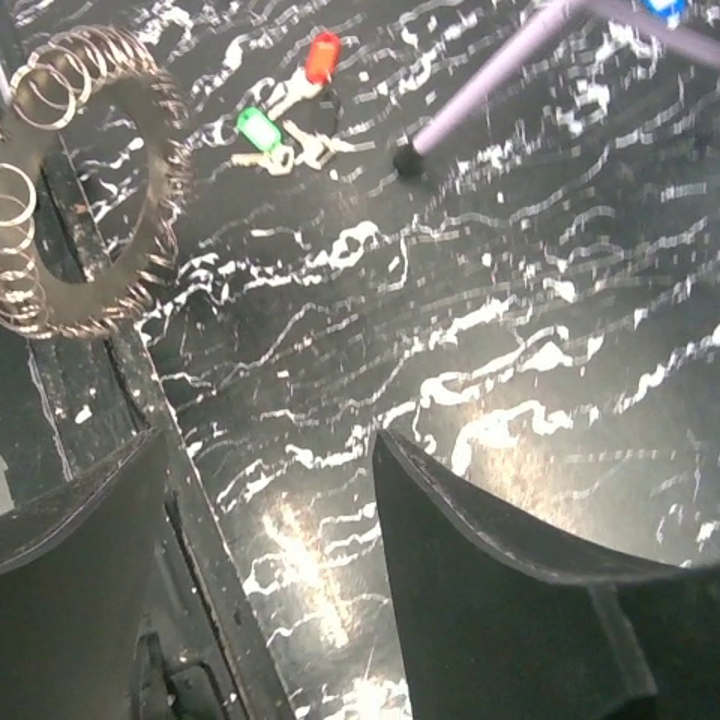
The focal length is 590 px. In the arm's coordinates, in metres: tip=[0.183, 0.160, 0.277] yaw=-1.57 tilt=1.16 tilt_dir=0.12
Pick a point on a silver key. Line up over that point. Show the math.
Silver key: pixel (290, 93)
Where the gripper would land: (376, 501)
Gap right in the image ≈ -0.057 m
Gap up in the image ≈ 0.333 m
Image right, in the arm's axes = (cos(yaw), sin(yaw)) = (cos(-1.57), sin(-1.57)) = (0.001, -1.000)
Image up, in the arm's axes = (-sin(yaw), cos(yaw)) = (1.000, 0.001)
Move = gap right × image right + gap up × image up = -0.057 × (0.001, -1.000) + 0.333 × (1.000, 0.001) = (0.333, 0.057) m
New position = tip + move = (0.183, 0.160) + (0.333, 0.057) = (0.516, 0.217) m
Length of the move = √(0.333² + 0.057²) = 0.338 m
Lined up before moving (within 0.02 m)? 0.338 ≥ 0.02, so no
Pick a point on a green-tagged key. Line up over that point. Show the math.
Green-tagged key: pixel (263, 134)
Where the gripper would land: (376, 501)
Gap right in the image ≈ -0.079 m
Gap up in the image ≈ 0.295 m
Image right, in the arm's axes = (cos(yaw), sin(yaw)) = (cos(-1.57), sin(-1.57)) = (0.001, -1.000)
Image up, in the arm's axes = (-sin(yaw), cos(yaw)) = (1.000, 0.001)
Move = gap right × image right + gap up × image up = -0.079 × (0.001, -1.000) + 0.295 × (1.000, 0.001) = (0.295, 0.079) m
New position = tip + move = (0.183, 0.160) + (0.295, 0.079) = (0.478, 0.239) m
Length of the move = √(0.295² + 0.079²) = 0.305 m
Lined up before moving (within 0.02 m)? 0.305 ≥ 0.02, so no
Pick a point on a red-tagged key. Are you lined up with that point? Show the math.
Red-tagged key: pixel (326, 48)
Where the gripper would land: (376, 501)
Gap right in the image ≈ -0.024 m
Gap up in the image ≈ 0.367 m
Image right, in the arm's axes = (cos(yaw), sin(yaw)) = (cos(-1.57), sin(-1.57)) = (0.001, -1.000)
Image up, in the arm's axes = (-sin(yaw), cos(yaw)) = (1.000, 0.001)
Move = gap right × image right + gap up × image up = -0.024 × (0.001, -1.000) + 0.367 × (1.000, 0.001) = (0.367, 0.024) m
New position = tip + move = (0.183, 0.160) + (0.367, 0.024) = (0.550, 0.184) m
Length of the move = √(0.367² + 0.024²) = 0.368 m
Lined up (within 0.02 m)? 0.368 ≥ 0.02, so no
